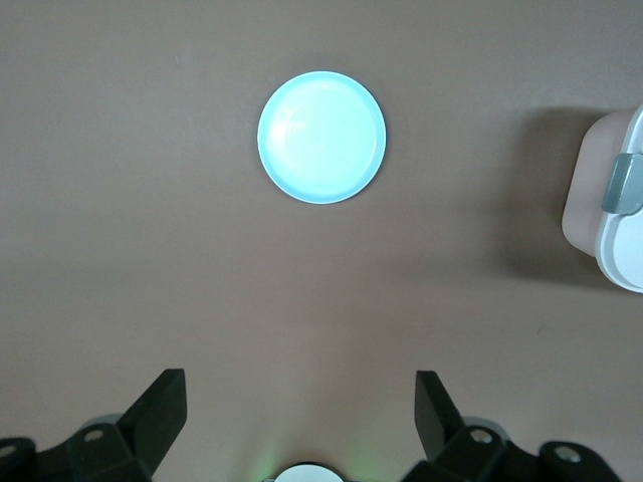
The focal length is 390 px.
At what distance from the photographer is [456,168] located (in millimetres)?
574

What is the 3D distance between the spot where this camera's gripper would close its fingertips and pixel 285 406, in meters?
0.567

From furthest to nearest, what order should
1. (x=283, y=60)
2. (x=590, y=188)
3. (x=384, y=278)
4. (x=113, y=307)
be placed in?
(x=113, y=307) > (x=384, y=278) > (x=283, y=60) > (x=590, y=188)

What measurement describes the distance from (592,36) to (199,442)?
0.898m

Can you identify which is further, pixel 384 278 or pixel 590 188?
pixel 384 278

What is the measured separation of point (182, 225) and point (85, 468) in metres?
0.564

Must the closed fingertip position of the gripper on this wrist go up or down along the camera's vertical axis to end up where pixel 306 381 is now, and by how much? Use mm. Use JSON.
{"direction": "down", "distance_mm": 172}

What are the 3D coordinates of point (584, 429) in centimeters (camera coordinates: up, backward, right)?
(-31.3, -65.6, 44.1)

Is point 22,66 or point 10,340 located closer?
point 22,66

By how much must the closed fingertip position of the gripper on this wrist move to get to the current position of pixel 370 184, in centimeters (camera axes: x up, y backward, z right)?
(15.4, -42.3, 7.9)

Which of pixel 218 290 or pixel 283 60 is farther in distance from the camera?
pixel 218 290

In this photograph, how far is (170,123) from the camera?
586mm

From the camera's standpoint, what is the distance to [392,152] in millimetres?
575

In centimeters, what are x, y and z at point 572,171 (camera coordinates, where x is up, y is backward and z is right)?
(10.8, -56.3, 36.1)

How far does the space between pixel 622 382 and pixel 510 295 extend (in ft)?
0.794

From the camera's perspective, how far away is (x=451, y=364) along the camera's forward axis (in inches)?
25.39

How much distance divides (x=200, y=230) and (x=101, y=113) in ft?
0.751

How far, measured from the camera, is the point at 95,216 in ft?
2.057

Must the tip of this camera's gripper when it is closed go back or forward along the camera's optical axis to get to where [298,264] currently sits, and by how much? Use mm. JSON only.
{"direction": "forward", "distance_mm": 459}

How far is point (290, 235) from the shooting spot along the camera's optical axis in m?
0.613

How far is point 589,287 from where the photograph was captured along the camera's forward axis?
0.601 metres

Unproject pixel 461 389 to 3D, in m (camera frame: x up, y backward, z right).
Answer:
(-0.243, -0.654, 0.231)

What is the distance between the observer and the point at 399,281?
619 millimetres

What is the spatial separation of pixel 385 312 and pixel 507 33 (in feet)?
1.444

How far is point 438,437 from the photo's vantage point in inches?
4.70

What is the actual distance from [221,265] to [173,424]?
0.505m

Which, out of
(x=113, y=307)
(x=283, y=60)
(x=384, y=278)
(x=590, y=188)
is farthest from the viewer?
(x=113, y=307)
